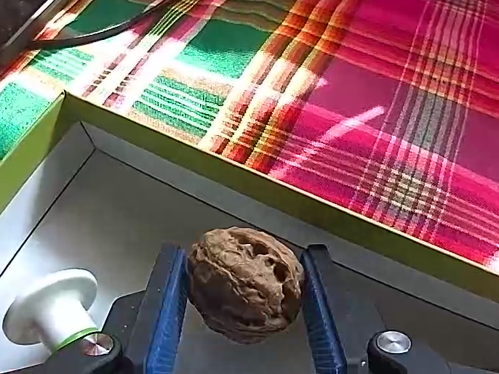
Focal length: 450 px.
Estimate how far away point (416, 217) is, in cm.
14.8
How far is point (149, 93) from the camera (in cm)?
19.2
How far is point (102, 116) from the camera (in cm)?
14.5
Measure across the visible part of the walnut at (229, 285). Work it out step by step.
True size ≈ 2.8 cm
Endpoints: (189, 286), (301, 284)
Size in pixels = √((301 − 189)² + (286 − 284)²) = 112 px
